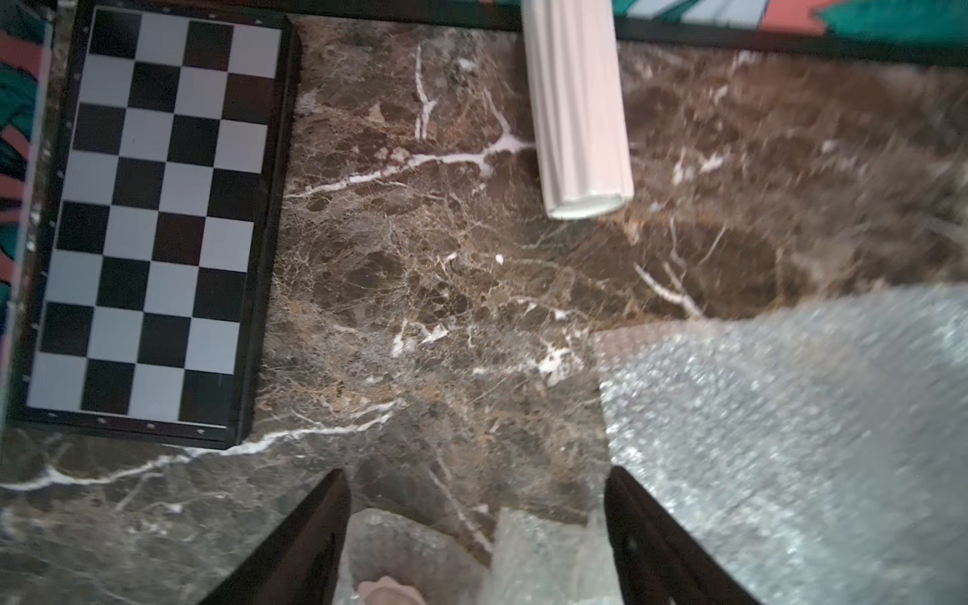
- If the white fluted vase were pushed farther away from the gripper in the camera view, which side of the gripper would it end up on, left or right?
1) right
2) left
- 1) right
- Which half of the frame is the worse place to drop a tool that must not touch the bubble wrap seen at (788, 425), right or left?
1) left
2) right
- 2) right
